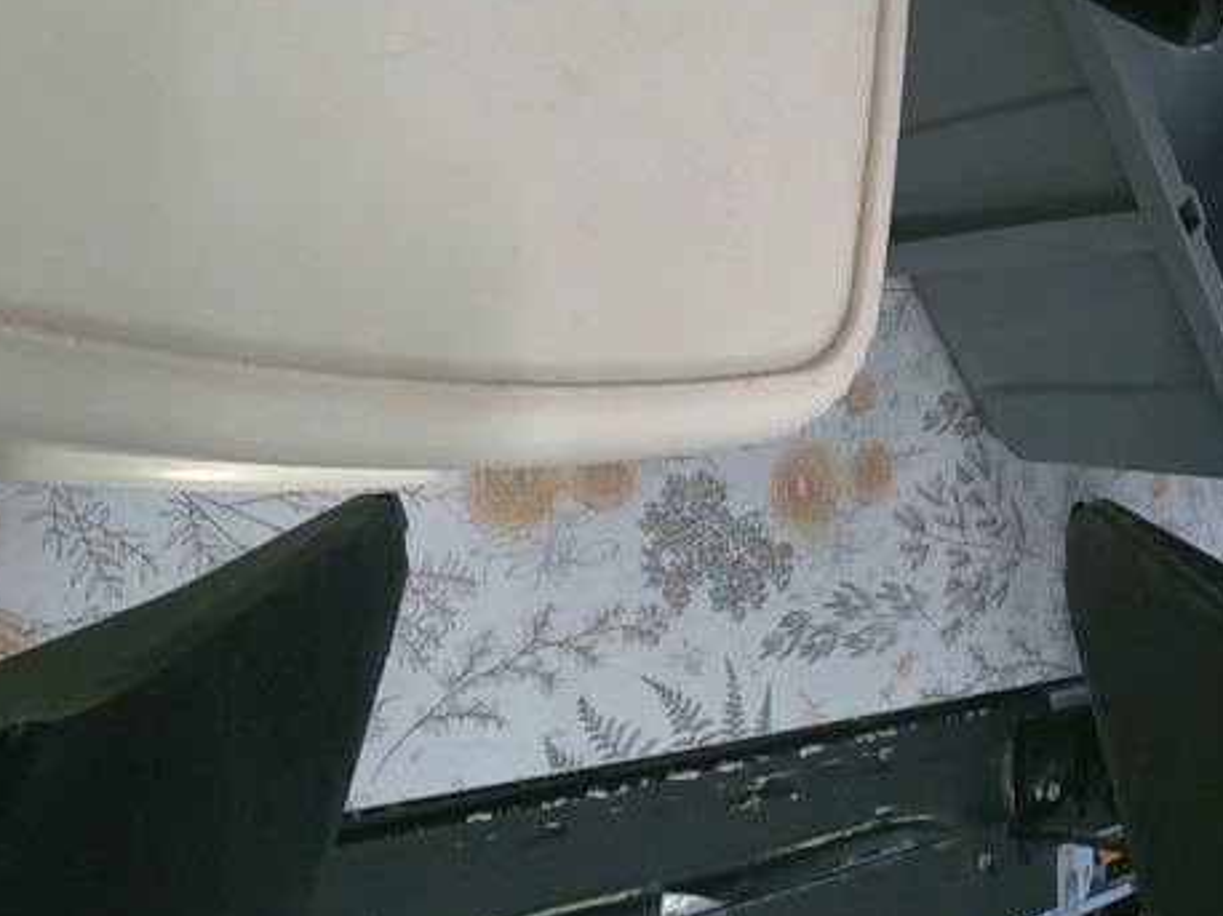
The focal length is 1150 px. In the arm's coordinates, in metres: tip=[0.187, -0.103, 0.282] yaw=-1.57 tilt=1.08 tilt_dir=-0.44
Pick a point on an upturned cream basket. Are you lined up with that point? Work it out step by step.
Upturned cream basket: at (284, 33)
Where the gripper would land if lowered vertically: (459, 482)
Error right in the image ≈ -0.035 m
Error up in the image ≈ 0.078 m
Image right, in the arm's axes = (cos(yaw), sin(yaw)) = (cos(-1.57), sin(-1.57)) = (0.001, -1.000)
Image up, in the arm's axes = (-sin(yaw), cos(yaw)) = (1.000, 0.001)
Move = error right × image right + error up × image up = -0.035 × (0.001, -1.000) + 0.078 × (1.000, 0.001) = (0.078, 0.035) m
Target = tip + move = (0.187, -0.103) + (0.078, 0.035) = (0.265, -0.068) m
Length of the move = √(0.078² + 0.035²) = 0.085 m
Lined up (within 0.02 m)? 0.085 ≥ 0.02, so no
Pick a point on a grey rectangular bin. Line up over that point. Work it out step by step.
Grey rectangular bin: at (1112, 247)
Where the gripper would land if lowered vertically: (459, 482)
Error right in the image ≈ 0.291 m
Error up in the image ≈ 0.080 m
Image right, in the arm's axes = (cos(yaw), sin(yaw)) = (cos(-1.57), sin(-1.57)) = (0.001, -1.000)
Image up, in the arm's axes = (-sin(yaw), cos(yaw)) = (1.000, 0.001)
Move = error right × image right + error up × image up = 0.291 × (0.001, -1.000) + 0.080 × (1.000, 0.001) = (0.080, -0.291) m
Target = tip + move = (0.187, -0.103) + (0.080, -0.291) = (0.267, -0.394) m
Length of the move = √(0.080² + (-0.291)²) = 0.302 m
Lined up before the move (within 0.02 m)? 0.302 ≥ 0.02, so no
